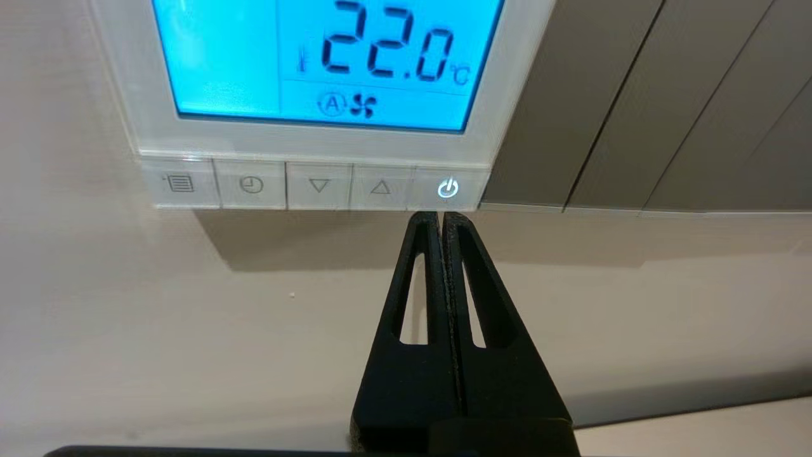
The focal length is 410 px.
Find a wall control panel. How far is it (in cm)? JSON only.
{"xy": [317, 143], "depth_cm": 10.0}
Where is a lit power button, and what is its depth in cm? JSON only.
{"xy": [447, 188], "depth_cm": 11.6}
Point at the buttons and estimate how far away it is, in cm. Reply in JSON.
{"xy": [317, 186], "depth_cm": 10.7}
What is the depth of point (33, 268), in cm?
12.8
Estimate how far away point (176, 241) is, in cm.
13.2
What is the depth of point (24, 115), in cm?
9.7
